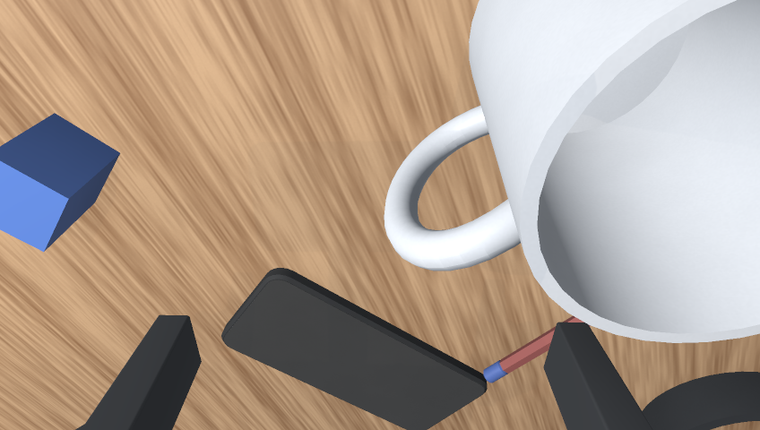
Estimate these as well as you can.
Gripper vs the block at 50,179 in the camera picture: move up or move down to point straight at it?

Up

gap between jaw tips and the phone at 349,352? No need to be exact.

13cm

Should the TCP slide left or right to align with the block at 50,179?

Left

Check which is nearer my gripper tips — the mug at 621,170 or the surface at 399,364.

The mug at 621,170

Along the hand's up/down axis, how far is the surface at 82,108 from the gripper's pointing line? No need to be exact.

Up: 4cm

